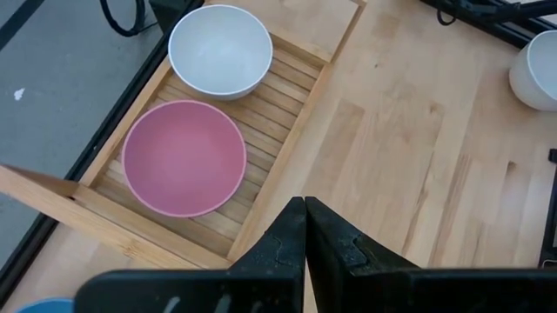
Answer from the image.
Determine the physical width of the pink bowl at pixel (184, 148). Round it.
About 15 centimeters, judging by the image.
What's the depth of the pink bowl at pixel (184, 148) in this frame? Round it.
Depth: 39 centimeters.
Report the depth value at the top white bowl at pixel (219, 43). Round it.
The depth is 44 centimeters.
